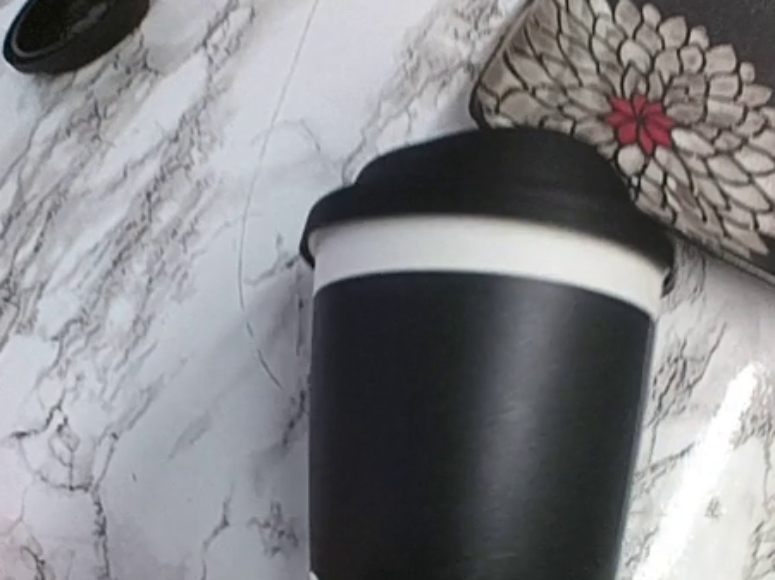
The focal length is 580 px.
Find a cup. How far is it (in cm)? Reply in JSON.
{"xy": [491, 269], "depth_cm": 9.8}
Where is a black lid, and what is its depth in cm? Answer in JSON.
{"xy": [93, 2], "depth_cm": 22.8}
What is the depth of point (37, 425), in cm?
16.7
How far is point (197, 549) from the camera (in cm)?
15.8
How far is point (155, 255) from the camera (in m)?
0.19
